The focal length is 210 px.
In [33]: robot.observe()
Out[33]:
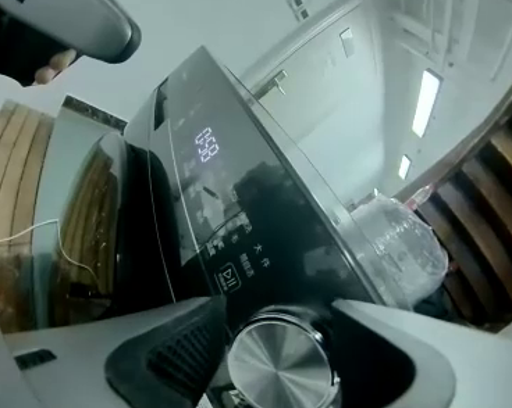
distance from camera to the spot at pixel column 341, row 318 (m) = 0.08
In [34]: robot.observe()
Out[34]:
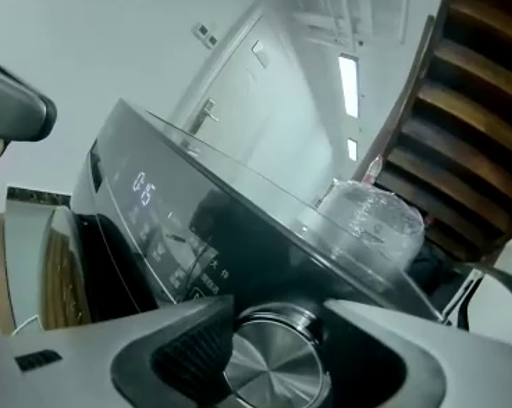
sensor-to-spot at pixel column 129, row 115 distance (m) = 0.27
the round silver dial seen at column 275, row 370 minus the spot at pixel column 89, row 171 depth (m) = -0.22
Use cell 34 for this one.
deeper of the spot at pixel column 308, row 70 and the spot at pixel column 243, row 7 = spot at pixel column 308, row 70
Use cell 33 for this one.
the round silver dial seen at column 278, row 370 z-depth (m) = 0.09
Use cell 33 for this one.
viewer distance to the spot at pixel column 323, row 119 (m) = 2.20
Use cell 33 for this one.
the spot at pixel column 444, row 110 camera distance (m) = 1.79
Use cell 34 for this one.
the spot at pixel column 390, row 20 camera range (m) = 1.19
